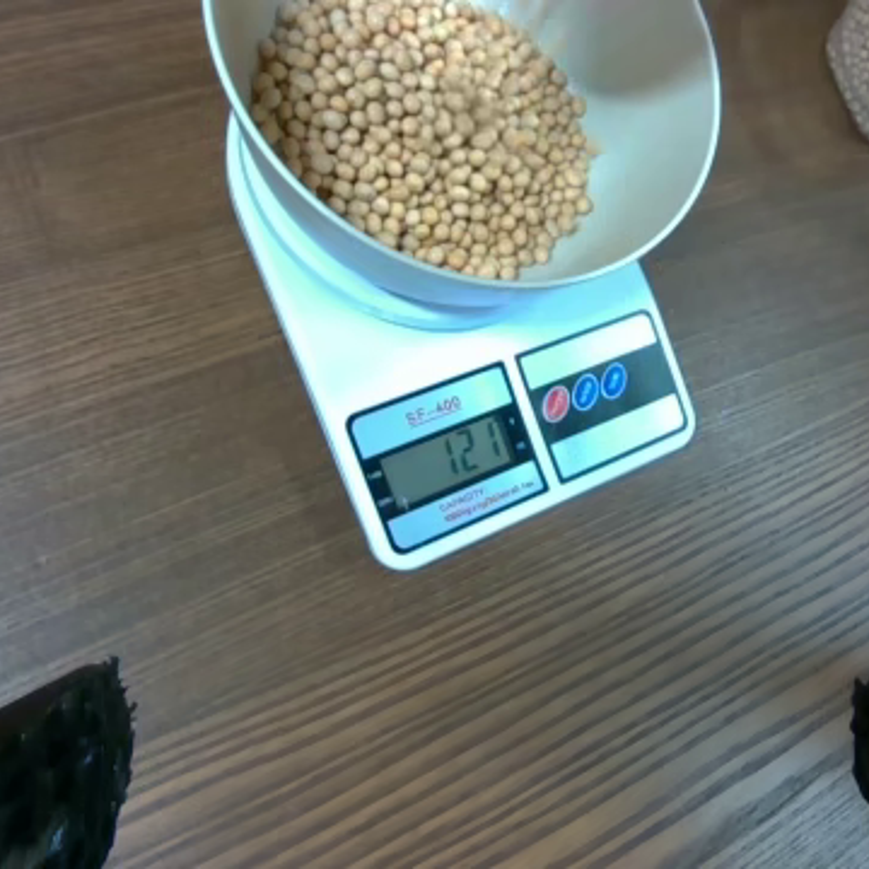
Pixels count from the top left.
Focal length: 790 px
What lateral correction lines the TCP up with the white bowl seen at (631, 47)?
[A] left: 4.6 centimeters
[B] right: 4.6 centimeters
[B]
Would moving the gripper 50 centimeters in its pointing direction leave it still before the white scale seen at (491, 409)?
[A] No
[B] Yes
[A]
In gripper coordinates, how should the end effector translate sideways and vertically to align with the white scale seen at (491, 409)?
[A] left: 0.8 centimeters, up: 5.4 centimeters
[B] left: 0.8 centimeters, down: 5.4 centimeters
[B]
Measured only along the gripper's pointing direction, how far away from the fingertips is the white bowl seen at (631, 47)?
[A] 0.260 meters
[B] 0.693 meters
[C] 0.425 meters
[A]
